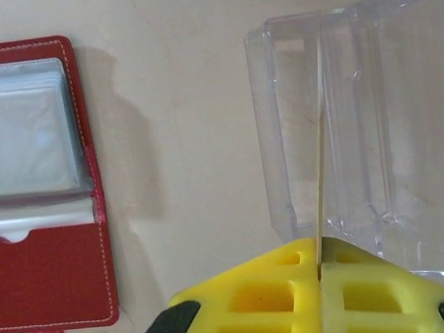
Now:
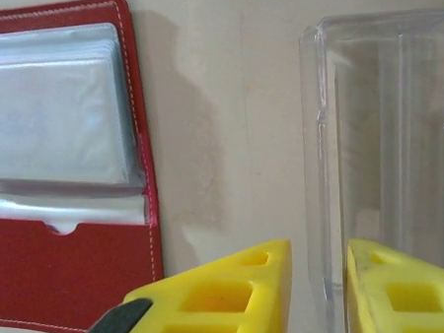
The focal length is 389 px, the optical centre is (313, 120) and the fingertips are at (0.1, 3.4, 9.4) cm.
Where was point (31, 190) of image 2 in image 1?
out of view
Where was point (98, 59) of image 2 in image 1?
[47, 88]
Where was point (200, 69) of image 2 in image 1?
[137, 91]
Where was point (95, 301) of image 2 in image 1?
[48, 297]
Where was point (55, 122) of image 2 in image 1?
[7, 143]
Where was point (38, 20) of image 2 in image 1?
out of view
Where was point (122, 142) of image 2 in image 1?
[73, 154]
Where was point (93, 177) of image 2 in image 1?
[46, 186]
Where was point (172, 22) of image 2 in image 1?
[110, 55]
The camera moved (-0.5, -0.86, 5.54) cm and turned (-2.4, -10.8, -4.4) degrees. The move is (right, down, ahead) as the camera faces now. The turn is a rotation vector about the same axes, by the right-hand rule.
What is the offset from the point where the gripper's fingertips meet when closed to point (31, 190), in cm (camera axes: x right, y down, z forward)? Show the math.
Match in image 1: out of view, so can't triangulate
Depth ≈ 18.3 cm
Right of the camera ≈ -13.5 cm
Down from the camera ≈ 3.4 cm
From the fingertips = (right, down, depth) − fingertips = (-13.5, 3.4, 18.3) − (0.1, 3.4, 9.4) = (-13.6, 0.0, 8.9) cm
Would closing now pinch that exact spot? no
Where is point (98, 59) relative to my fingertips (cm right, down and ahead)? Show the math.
Match in image 1: (47, 88)
Lens distortion: small
Corrected for the turn = (47, 88) rotated by (2.4, 10.8, 4.4) degrees = (146, 60)
Disparity in x = 146 − 98 = 48 px
Pixels from centre = 146 − 313 = -167 px
Depth = (focal length × move right − pixels from centre × move ahead) / disparity = (389 × (-0.5) − (-167) × 5.54) / 48 = (-194.5 − (-925.18)) / 48 = 730.68 / 48 = 15.2 cm
Right of the camera = (x − centre x) × depth / focal length = (98 − 313) × 15.2 / 389 = -8.4 cm
Down from the camera = (y − centre y) × depth / focal length = (59 − 120) × 15.2 / 389 = -2.4 cm
From the fingertips = (right, down, depth) − fingertips = (-8.4, -2.4, 15.2) − (0.1, 3.4, 9.4) = (-8.5, -5.8, 5.8) cm
Would closing now pinch that exact spot? no
